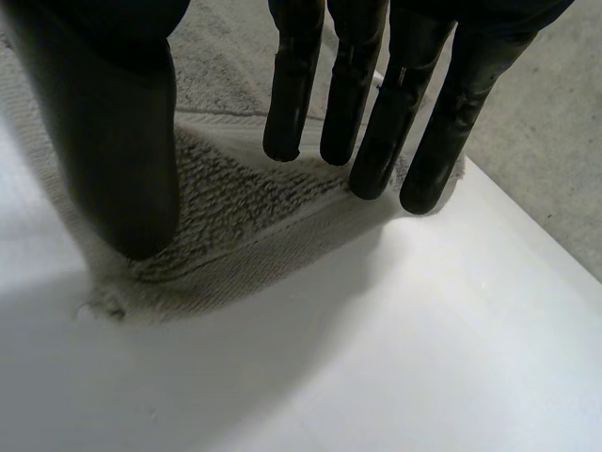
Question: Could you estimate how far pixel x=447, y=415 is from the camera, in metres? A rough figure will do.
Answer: 0.14

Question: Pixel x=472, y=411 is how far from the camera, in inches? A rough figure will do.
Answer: 6

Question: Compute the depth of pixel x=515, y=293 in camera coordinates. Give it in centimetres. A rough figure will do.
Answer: 27

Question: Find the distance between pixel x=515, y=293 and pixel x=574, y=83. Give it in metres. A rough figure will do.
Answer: 0.37

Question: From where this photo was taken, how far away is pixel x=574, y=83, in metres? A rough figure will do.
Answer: 0.48

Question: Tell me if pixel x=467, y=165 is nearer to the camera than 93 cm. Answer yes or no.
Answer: Yes.

